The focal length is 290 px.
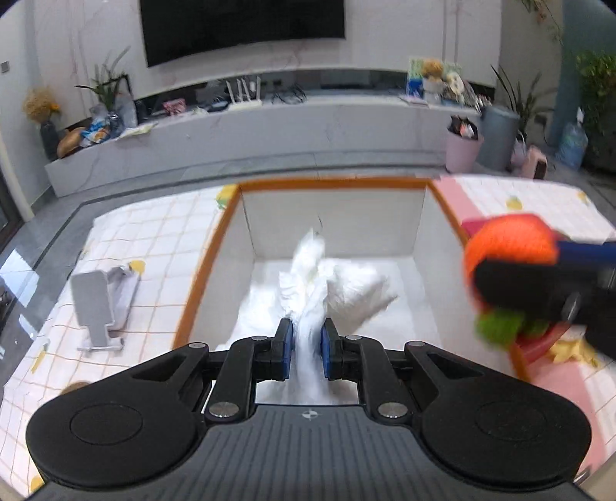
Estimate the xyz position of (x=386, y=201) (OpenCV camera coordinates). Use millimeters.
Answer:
(87, -62, 313)

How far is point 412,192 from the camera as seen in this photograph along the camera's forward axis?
302 mm

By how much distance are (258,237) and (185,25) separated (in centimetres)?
164.9

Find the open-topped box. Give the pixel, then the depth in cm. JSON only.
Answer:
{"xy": [443, 231], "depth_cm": 26.2}

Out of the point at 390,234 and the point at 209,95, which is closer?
the point at 390,234

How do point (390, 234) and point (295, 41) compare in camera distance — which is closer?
point (390, 234)

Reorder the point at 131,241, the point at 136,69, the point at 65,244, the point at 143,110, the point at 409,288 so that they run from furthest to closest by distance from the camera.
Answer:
the point at 143,110
the point at 136,69
the point at 65,244
the point at 131,241
the point at 409,288

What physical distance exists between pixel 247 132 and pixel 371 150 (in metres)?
0.740

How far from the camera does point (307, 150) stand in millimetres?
1610

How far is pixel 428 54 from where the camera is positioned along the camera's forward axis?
4.627 ft

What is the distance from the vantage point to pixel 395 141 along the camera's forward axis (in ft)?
5.202

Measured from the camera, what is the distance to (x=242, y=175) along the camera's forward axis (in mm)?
1463

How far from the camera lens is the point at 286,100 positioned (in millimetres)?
1502

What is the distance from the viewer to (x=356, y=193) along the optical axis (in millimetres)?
308

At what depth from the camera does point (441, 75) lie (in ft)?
4.746

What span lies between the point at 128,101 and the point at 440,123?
201.7 cm

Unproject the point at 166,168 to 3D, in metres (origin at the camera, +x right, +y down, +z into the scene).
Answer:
(-0.901, -0.559, 1.600)

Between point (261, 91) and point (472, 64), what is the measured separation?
1.471 metres
